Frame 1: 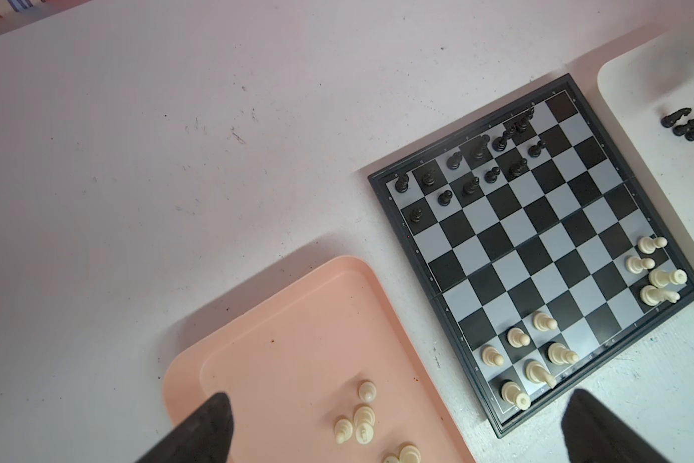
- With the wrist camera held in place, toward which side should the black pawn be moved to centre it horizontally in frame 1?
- left
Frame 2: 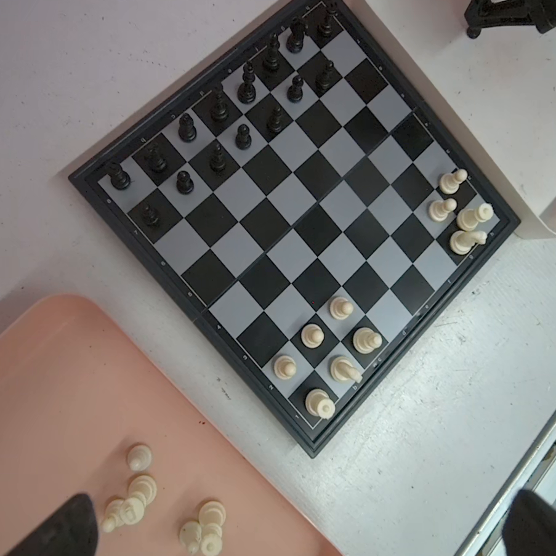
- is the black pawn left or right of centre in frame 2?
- left
